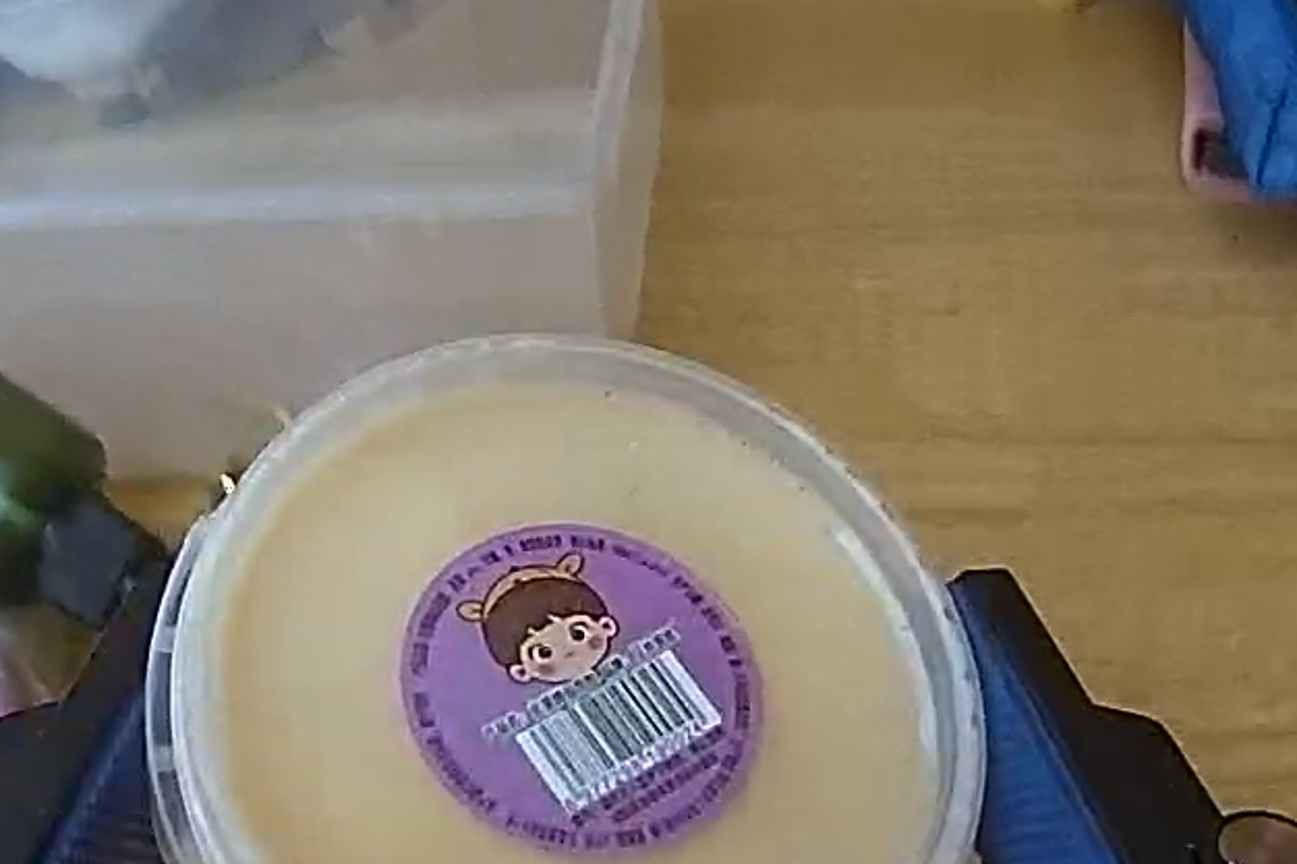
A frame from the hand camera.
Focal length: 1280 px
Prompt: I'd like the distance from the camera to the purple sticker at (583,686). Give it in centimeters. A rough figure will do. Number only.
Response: 10

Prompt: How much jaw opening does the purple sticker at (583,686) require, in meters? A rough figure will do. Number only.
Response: 0.03

